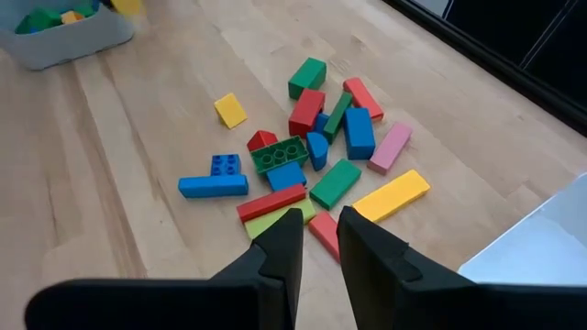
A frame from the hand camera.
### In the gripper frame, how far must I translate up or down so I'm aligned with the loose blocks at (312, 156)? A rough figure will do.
The gripper should go 0.06 meters down.

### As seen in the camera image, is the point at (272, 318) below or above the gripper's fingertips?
In the camera image, the point at (272, 318) is below the gripper's fingertips.

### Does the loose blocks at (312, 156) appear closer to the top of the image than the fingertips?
Yes.

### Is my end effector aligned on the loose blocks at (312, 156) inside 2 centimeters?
No.

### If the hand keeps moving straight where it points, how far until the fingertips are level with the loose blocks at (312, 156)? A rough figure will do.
The loose blocks at (312, 156) is 0.24 meters ahead.

